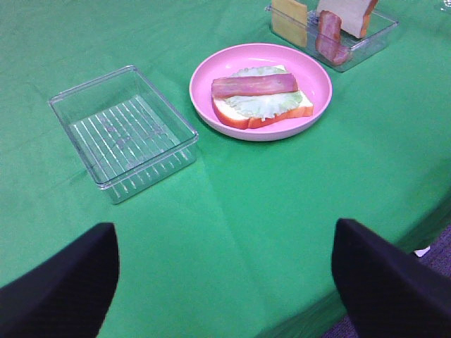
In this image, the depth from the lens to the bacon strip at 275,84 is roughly 51 centimeters.
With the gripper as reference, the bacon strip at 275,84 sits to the right.
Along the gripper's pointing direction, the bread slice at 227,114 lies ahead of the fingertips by 37 centimeters.
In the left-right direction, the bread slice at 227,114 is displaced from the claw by 1 centimeter right.
